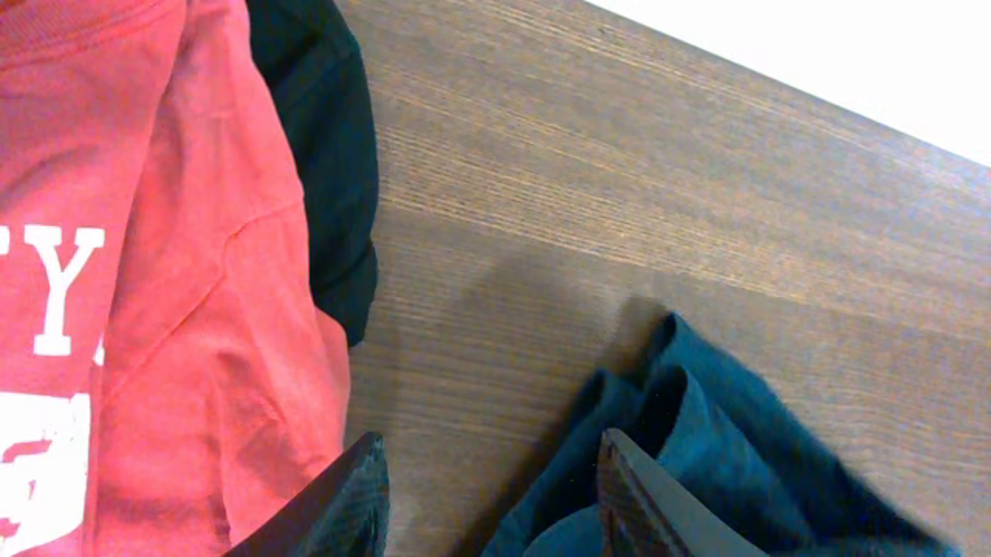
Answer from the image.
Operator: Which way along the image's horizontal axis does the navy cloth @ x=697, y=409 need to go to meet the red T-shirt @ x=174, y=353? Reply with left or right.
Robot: left
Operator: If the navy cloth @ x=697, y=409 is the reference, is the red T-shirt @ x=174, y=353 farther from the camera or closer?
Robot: closer
